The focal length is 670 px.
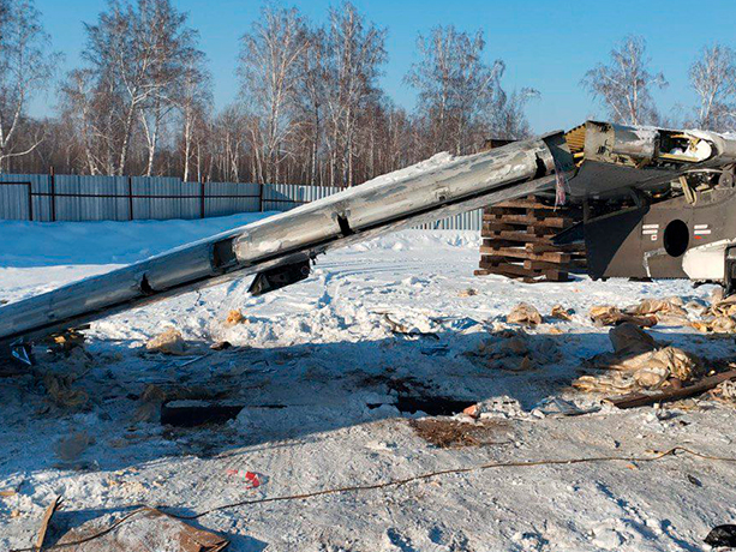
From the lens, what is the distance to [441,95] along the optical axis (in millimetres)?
36093

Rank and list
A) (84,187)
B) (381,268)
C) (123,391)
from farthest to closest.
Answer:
(84,187), (381,268), (123,391)

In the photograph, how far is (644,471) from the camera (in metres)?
4.67

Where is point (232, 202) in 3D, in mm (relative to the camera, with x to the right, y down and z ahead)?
(-5678, -3117, 28723)

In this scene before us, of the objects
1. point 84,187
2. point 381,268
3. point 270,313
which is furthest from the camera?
point 84,187

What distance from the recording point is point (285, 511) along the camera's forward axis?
4113 mm

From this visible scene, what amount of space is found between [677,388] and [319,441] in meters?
3.61

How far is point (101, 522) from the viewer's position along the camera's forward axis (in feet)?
13.0

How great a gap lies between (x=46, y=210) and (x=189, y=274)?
18.8 metres

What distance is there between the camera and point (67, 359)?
7.13 metres

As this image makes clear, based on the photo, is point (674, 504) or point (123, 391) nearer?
point (674, 504)

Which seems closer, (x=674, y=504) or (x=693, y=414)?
(x=674, y=504)

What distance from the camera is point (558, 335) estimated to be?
346 inches

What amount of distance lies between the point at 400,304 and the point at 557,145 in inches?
211

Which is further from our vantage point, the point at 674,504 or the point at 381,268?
the point at 381,268

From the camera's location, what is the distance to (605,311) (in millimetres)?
9797

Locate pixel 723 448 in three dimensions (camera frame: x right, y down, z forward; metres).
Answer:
(2.79, 1.35, 5.14)

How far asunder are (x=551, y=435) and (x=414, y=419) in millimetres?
1173

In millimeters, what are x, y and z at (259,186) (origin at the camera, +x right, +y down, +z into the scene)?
(-4649, -3884, 29480)

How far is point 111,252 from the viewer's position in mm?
19099

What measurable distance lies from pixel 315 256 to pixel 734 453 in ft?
12.1

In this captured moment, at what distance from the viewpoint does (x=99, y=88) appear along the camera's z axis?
35805 millimetres

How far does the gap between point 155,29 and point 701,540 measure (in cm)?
3302
